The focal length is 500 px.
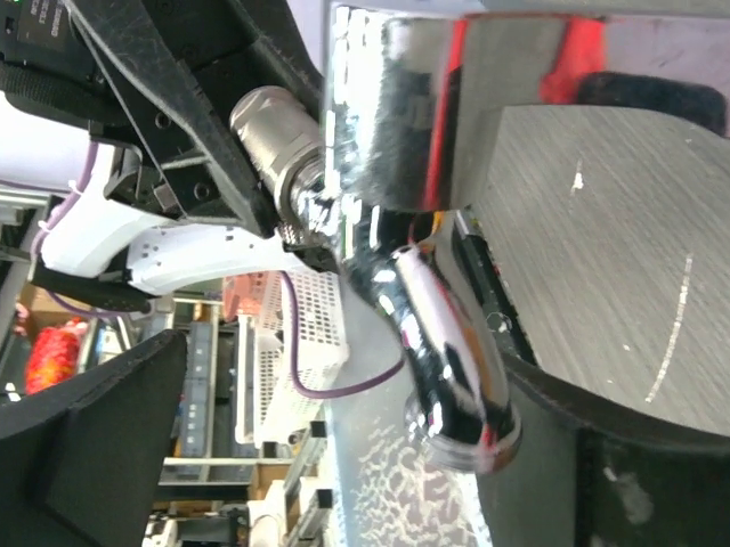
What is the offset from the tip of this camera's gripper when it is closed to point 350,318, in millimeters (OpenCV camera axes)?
(-8, 49, 606)

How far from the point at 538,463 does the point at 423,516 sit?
1.439ft

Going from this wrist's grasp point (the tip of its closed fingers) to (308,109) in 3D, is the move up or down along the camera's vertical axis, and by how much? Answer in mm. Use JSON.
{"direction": "up", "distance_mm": 69}

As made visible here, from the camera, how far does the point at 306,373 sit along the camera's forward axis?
29.70 inches

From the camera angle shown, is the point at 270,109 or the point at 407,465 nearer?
the point at 270,109

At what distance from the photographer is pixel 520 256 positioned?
0.39 m

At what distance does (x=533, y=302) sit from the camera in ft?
1.20

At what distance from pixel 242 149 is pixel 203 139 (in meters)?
0.01

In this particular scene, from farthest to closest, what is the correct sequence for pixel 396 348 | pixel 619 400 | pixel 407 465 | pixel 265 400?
pixel 265 400
pixel 396 348
pixel 407 465
pixel 619 400

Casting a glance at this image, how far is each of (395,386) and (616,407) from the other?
0.50 meters

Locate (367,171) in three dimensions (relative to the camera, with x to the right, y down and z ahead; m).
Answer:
(0.000, -0.015, 0.075)

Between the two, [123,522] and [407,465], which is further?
[407,465]

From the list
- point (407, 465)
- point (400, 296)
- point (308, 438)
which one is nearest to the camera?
point (400, 296)

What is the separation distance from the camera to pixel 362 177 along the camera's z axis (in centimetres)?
7.6

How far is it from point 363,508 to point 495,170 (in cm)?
45.8

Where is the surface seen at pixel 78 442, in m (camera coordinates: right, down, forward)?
(-0.050, 0.029, 0.081)

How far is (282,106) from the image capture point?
0.458 ft

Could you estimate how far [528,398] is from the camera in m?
0.10

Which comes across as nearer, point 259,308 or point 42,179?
point 42,179

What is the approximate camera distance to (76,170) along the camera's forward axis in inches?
28.23

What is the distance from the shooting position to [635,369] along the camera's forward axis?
10.97 inches

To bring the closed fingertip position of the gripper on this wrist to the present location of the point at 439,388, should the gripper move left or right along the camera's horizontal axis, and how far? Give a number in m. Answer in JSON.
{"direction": "right", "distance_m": 0.026}

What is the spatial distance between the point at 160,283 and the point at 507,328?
0.34 metres

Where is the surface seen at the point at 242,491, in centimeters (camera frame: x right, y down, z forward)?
(-97.4, 173.2, 380.9)

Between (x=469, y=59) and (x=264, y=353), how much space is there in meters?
1.00

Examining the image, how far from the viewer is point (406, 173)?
0.07 m

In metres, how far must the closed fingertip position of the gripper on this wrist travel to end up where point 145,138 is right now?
0.10
